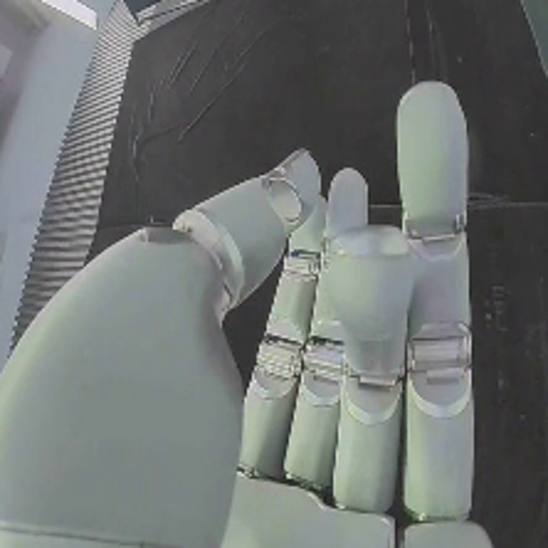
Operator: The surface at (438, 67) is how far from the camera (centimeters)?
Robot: 80.3
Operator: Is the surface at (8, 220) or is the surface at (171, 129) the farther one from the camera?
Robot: surface at (8, 220)
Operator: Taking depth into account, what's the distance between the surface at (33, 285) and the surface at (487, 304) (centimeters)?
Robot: 147.0
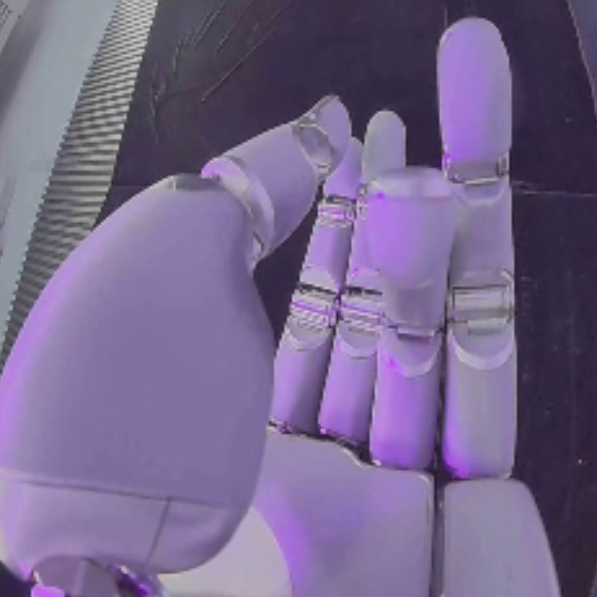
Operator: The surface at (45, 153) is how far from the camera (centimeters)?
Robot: 115.4
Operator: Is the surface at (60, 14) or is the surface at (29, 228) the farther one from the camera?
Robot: surface at (60, 14)
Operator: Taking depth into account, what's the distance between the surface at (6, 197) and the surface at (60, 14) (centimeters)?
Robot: 100.9
